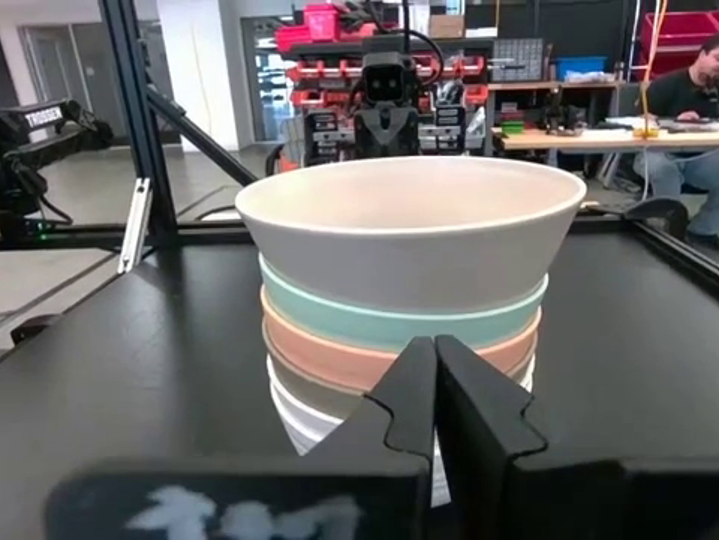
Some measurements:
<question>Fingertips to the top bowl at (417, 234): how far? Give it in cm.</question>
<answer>7.5</answer>
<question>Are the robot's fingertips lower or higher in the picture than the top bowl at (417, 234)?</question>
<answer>lower</answer>
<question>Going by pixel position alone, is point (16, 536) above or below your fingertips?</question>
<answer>below</answer>
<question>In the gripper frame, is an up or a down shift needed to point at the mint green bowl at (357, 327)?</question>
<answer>down</answer>
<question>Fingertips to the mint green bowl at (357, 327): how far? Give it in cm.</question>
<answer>9.7</answer>
